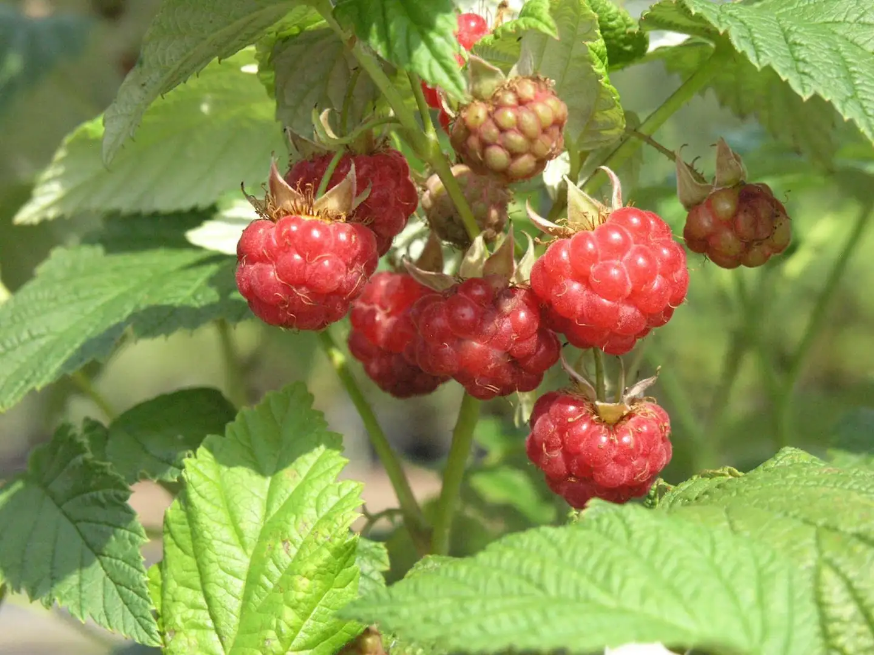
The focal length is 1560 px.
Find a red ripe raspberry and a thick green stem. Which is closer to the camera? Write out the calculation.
Red ripe raspberry: pixel (612, 281), depth ~ 18.6 cm
Thick green stem: pixel (379, 444), depth ~ 22.7 cm
Comparison: 18.6 < 22.7
Answer: red ripe raspberry
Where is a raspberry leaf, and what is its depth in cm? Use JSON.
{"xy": [606, 590], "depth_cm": 16.2}
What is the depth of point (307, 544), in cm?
19.7
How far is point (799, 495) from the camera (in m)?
0.181
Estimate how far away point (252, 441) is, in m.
0.211
